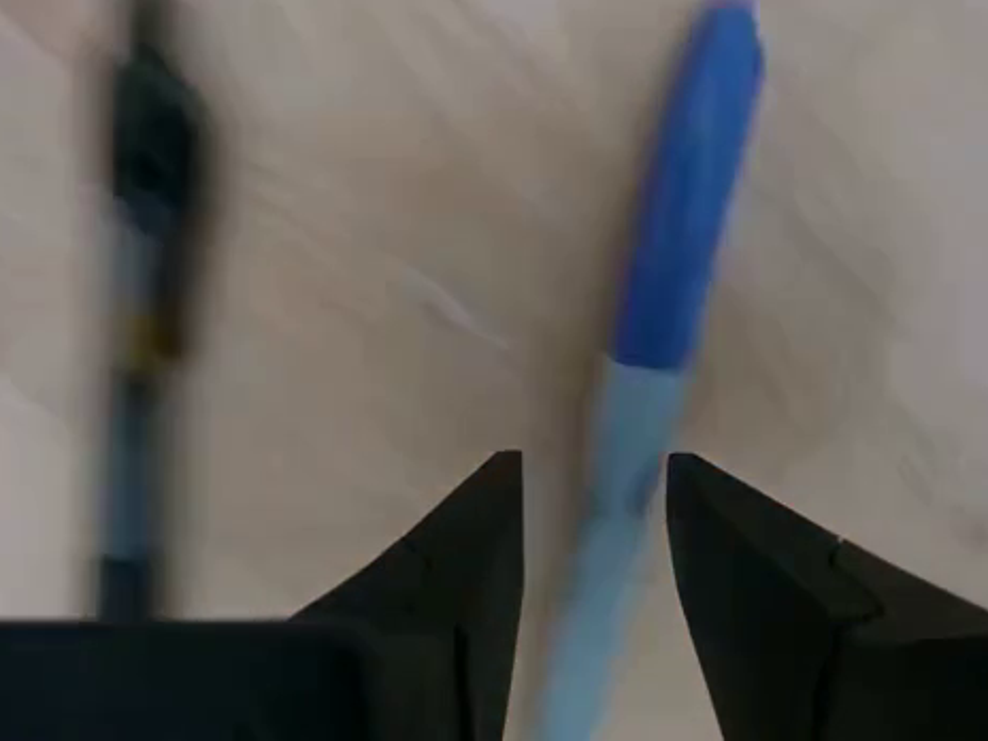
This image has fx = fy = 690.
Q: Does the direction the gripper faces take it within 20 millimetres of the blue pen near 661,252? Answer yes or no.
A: no
